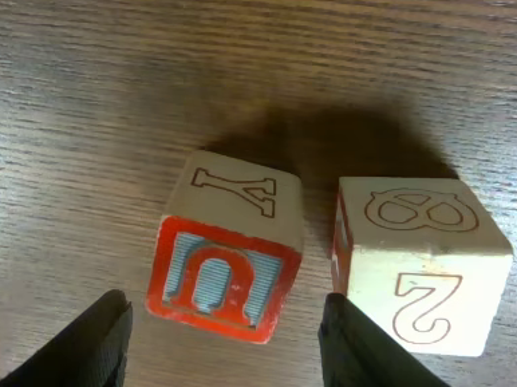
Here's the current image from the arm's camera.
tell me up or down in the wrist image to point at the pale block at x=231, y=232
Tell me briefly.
Up, in the camera frame.
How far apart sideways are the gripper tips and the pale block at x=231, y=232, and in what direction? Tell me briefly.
Approximately 2 mm to the right.
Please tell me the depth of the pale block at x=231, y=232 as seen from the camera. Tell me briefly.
Roughly 89 mm.
